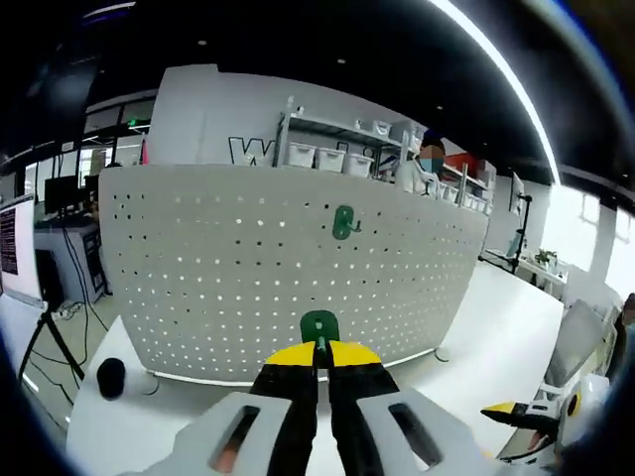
Q1. What depth does the camera see the spot at (198, 376) at in centimetres?
A1. 28.3 centimetres

Q2. Camera-to-spot at (406, 364) range in centimetres?
A2. 41.5 centimetres

Q3. Of the two, the spot at (189, 132) and the spot at (312, 284), which one is farther back?
A3. The spot at (189, 132)

Q4. Which is the far one, the spot at (204, 276) or the spot at (385, 174)?
A4. The spot at (385, 174)

Q5. What distance is the spot at (164, 140) from the camera at in centimetres?
A5. 181.5 centimetres

